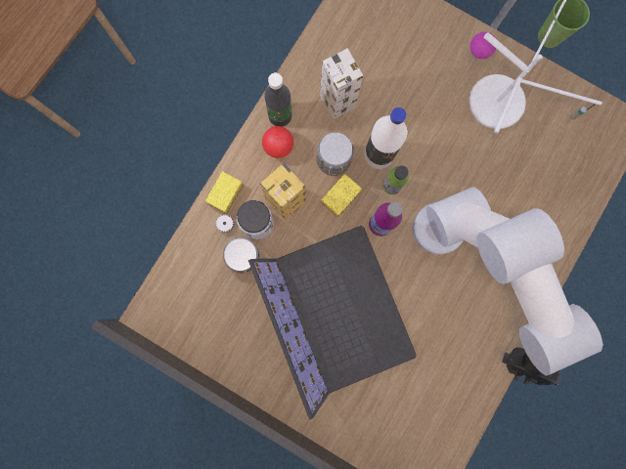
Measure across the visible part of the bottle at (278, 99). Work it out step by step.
Real span: about 5.8 cm
Edges: (265, 101), (290, 98)
Apparent span = sqrt((290 - 265)^2 + (101 - 98)^2) = 25 px
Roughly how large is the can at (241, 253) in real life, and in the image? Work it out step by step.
Real span: about 8.2 cm
Edges: (241, 237), (241, 272)
Apparent span = 272 - 237 = 35 px
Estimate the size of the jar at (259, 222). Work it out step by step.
Real span: about 9.3 cm
Edges: (242, 205), (269, 233)
Apparent span = sqrt((269 - 242)^2 + (233 - 205)^2) = 39 px
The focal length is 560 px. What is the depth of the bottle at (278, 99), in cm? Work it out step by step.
Distance = focal length * real span / apparent span = 560 * 5.8 / 25 = 129.9 cm
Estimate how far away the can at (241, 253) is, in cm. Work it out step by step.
Distance = focal length * real span / apparent span = 560 * 8.2 / 35 = 131.2 cm
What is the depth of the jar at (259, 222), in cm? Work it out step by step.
Distance = focal length * real span / apparent span = 560 * 9.3 / 39 = 133.5 cm
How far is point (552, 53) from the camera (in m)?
2.366
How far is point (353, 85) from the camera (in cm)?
125.4
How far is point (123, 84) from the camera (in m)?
2.324
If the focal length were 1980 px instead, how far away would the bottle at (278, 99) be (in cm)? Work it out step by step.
Distance = focal length * real span / apparent span = 1980 * 5.8 / 25 = 459.4 cm
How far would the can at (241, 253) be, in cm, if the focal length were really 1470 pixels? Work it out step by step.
Distance = focal length * real span / apparent span = 1470 * 8.2 / 35 = 344.4 cm
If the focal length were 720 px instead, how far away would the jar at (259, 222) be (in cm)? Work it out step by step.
Distance = focal length * real span / apparent span = 720 * 9.3 / 39 = 171.7 cm
